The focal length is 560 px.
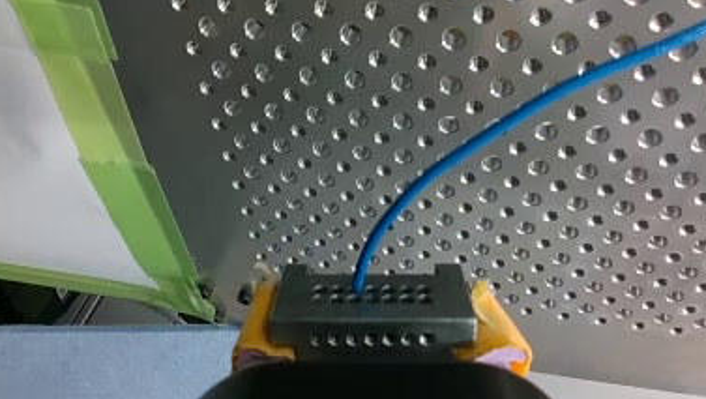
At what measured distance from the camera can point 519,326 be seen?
34.1 cm

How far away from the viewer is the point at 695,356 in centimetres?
32.5

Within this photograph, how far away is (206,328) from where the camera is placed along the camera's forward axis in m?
0.424

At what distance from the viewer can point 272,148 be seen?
0.281 m

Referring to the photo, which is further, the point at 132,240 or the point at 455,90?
the point at 132,240

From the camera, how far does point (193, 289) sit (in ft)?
1.279

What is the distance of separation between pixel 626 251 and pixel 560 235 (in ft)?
0.113

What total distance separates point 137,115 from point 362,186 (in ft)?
0.387

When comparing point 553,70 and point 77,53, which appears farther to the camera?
point 77,53

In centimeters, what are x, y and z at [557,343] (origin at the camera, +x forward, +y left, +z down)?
(34.6, -12.7, 9.0)

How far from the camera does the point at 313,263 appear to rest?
0.343m

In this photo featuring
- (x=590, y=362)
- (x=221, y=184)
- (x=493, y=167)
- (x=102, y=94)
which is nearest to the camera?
(x=493, y=167)

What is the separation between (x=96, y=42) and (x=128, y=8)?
0.094 feet

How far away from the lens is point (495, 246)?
0.969 ft

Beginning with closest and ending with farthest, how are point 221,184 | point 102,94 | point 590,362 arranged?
point 102,94, point 221,184, point 590,362

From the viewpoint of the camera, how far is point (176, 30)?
245mm

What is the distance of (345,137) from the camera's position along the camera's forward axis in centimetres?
26.7

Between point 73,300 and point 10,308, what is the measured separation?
0.100m

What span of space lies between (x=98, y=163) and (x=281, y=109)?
126mm

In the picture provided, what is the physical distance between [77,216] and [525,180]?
0.277 meters

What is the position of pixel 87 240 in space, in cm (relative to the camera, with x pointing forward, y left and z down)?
(38.5, 18.0, 2.8)

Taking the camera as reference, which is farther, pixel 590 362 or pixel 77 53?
pixel 590 362

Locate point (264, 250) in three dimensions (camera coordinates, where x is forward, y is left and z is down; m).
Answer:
(0.343, 0.054, 0.031)
